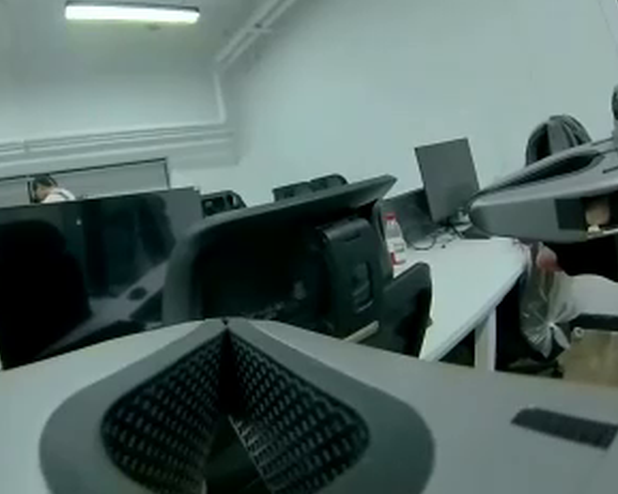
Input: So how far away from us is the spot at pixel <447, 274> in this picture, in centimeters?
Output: Depth: 121.9 centimeters.
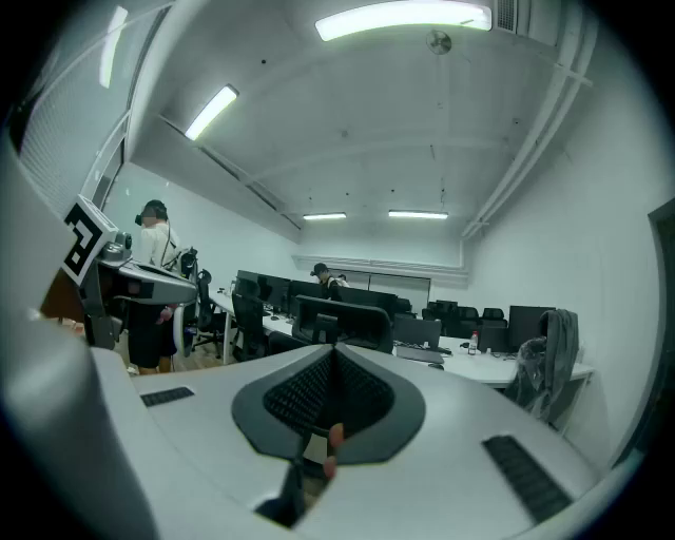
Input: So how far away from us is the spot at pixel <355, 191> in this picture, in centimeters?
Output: Depth: 360.4 centimeters.
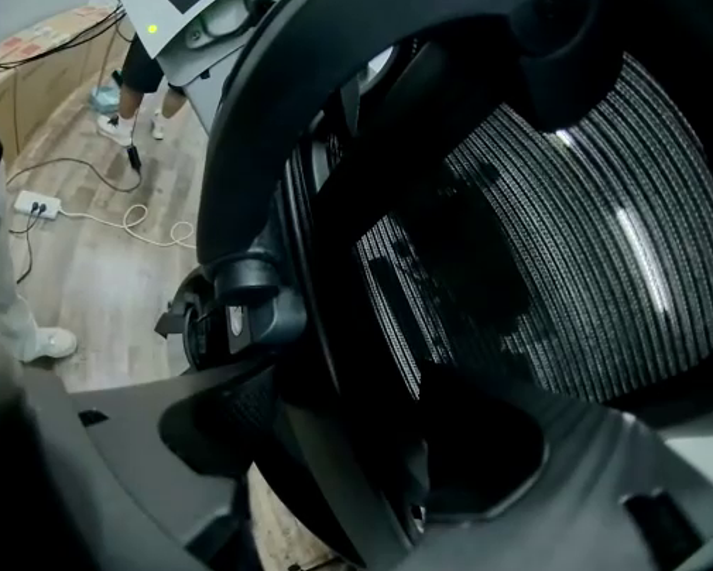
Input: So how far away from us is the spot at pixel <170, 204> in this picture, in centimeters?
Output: Depth: 92.8 centimeters.
